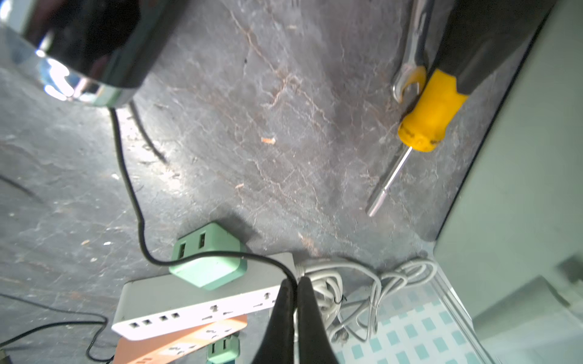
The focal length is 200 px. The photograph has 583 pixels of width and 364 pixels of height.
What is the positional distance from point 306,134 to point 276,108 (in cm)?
2.7

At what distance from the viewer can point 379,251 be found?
28.0 centimetres

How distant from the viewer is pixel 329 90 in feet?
0.383

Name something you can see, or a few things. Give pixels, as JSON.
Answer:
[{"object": "thin black cable", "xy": [126, 176]}]

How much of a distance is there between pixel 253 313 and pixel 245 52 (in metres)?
0.338

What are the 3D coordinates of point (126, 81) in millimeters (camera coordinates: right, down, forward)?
(-56, -30, 68)

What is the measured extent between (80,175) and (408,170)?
23.0 cm

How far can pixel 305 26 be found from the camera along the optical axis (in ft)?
0.309

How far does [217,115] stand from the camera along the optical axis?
11.0 cm

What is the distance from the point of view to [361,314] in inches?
15.86

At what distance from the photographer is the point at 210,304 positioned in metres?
0.185

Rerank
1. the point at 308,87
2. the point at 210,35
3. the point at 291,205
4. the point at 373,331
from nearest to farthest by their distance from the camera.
the point at 210,35 → the point at 308,87 → the point at 291,205 → the point at 373,331

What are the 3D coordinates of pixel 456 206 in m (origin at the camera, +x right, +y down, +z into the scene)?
(0.181, 0.031, 0.227)

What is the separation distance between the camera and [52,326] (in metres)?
0.189

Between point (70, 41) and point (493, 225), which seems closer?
point (70, 41)

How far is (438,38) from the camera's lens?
113 mm

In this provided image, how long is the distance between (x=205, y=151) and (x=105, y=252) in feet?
0.385

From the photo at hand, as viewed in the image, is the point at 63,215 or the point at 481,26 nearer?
the point at 481,26
